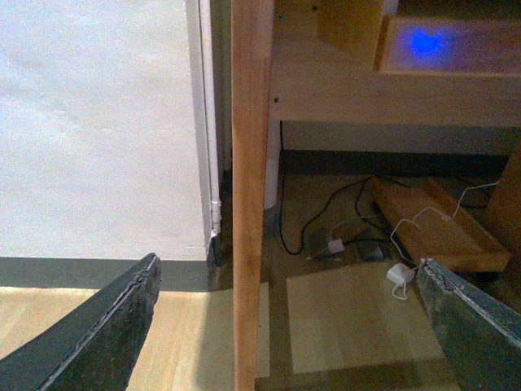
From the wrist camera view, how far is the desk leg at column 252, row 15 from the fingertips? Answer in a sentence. The separation between the fingertips and the desk leg at column 252, row 15 measures 24.1 cm.
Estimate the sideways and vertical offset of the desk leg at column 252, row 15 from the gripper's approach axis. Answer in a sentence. The sideways and vertical offset from the gripper's axis to the desk leg at column 252, row 15 is 1.5 cm to the left and 6.8 cm up.
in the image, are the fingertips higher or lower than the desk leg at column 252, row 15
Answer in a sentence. In the image, the fingertips appear lower than the desk leg at column 252, row 15.
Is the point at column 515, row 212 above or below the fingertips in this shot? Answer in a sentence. The point at column 515, row 212 appears above the fingertips in the shot.
